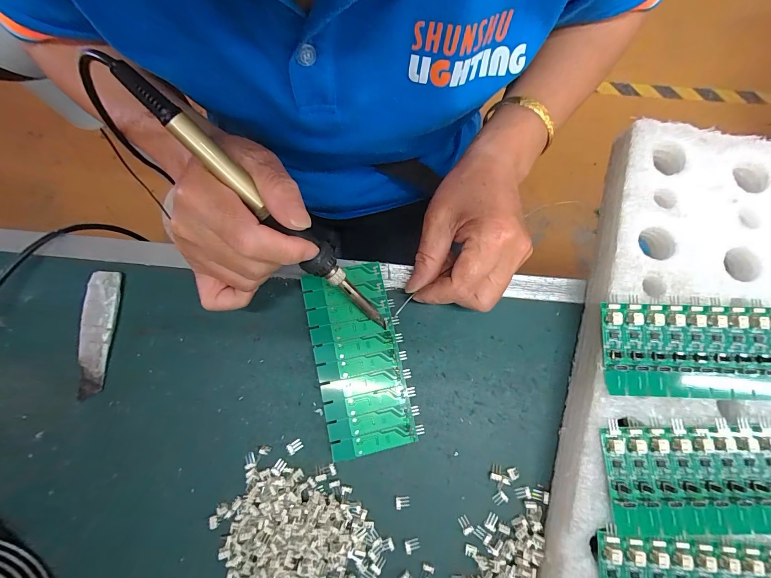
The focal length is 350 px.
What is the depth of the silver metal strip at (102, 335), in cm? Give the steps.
Edge pixels: (107, 271), (83, 400)
True size ~ 10.3 cm
Size in the image = sqrt((107 - 83)**2 + (400 - 271)**2) = 131 px
Distance from the camera = focal length * true size / size in the image = 350 * 10.3 / 131 = 27.5 cm
